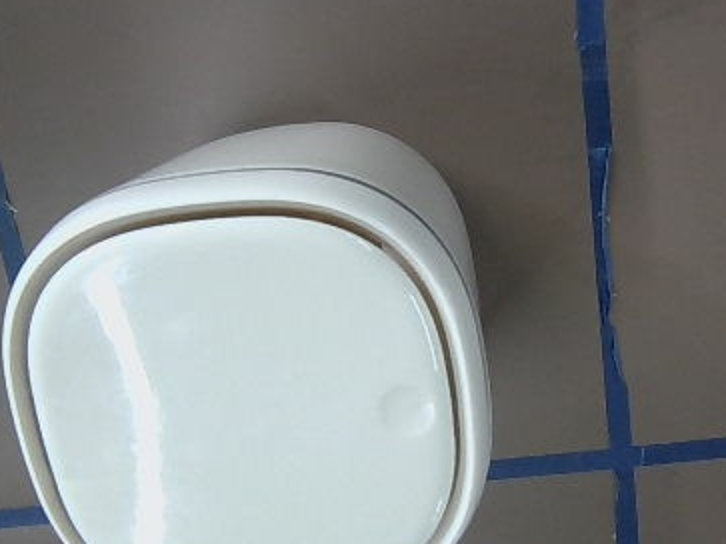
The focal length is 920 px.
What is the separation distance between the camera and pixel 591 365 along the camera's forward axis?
38.3 cm

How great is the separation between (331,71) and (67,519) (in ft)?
0.61

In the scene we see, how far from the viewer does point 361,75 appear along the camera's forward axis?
35.6cm

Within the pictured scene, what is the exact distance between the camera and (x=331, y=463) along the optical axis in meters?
0.25

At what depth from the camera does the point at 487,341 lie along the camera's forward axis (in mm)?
384

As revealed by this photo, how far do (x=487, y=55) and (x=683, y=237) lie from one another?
0.11 meters

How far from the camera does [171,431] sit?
255 millimetres

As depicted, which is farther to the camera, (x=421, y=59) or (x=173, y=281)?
(x=421, y=59)

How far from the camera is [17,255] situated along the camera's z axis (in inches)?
15.54

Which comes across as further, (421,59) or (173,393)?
(421,59)

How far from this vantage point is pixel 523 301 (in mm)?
378

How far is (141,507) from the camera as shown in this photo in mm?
264

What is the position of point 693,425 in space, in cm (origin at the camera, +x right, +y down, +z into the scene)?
(14.2, 6.6, 38.7)

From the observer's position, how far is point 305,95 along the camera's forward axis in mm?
361

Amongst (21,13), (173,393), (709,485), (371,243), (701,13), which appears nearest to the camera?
(371,243)

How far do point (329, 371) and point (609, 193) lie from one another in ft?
0.55

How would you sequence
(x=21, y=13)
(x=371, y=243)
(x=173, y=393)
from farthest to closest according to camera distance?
(x=21, y=13) → (x=173, y=393) → (x=371, y=243)

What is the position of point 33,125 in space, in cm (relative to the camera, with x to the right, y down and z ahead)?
(-12.9, -5.8, 37.7)

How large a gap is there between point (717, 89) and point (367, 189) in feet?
0.59

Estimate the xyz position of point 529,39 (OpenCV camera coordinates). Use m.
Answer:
(0.063, -0.088, 0.345)

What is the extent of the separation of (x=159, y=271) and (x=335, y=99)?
14.6cm

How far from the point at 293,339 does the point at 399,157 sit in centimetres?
10.8
